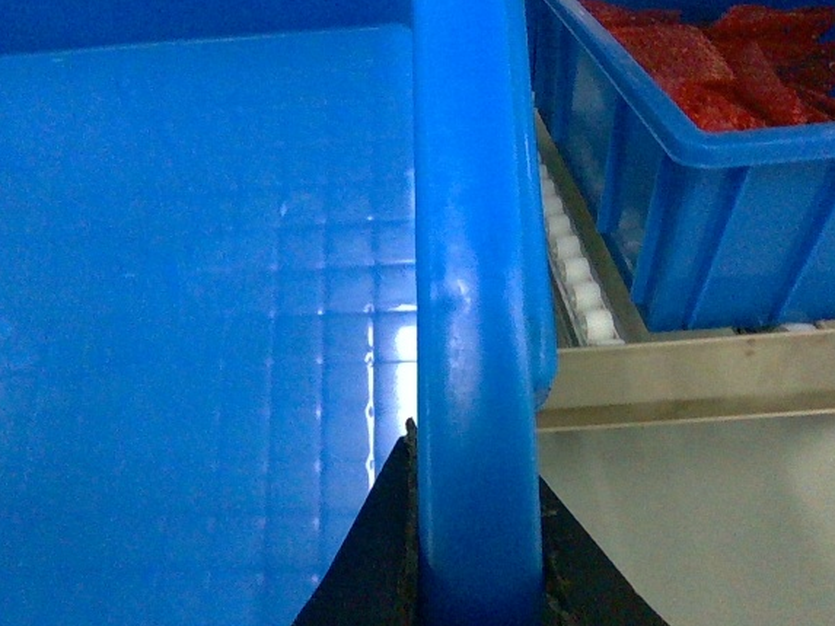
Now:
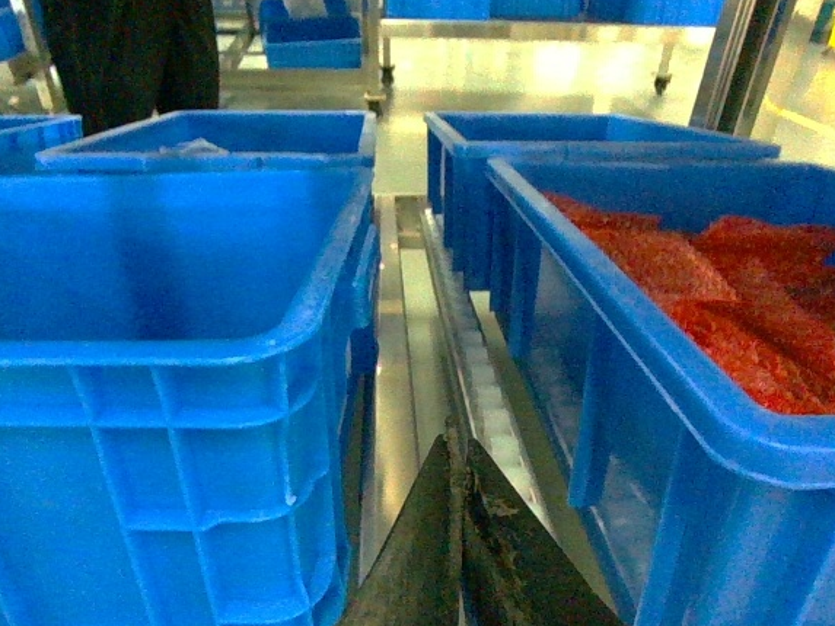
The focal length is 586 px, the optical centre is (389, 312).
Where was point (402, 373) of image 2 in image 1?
hidden
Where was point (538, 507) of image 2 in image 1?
[574, 244]
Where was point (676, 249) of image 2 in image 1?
[690, 40]
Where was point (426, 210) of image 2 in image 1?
hidden
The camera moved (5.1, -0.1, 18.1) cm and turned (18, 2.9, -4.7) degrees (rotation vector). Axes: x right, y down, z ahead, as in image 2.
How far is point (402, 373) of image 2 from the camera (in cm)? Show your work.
Match in image 1: hidden, so can't triangulate
Estimated depth: about 52.0 cm
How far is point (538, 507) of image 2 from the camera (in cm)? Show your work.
Match in image 1: (574, 244)
Lens distortion: small
Corrected for the turn = (574, 244) rotated by (-18, -2.9, 4.7) degrees = (542, 444)
Disparity in y = 444 - 507 = -63 px
Pixels from centre = 444 - 312 = 132 px
Depth = (focal length * move down - pixels from centre * move ahead) / disparity = (586 * (-0.1) - 132 * 18.1) / (-63) = (-58.6 - 2389.2) / (-63) = -2447.8 / (-63) = 38.9 cm
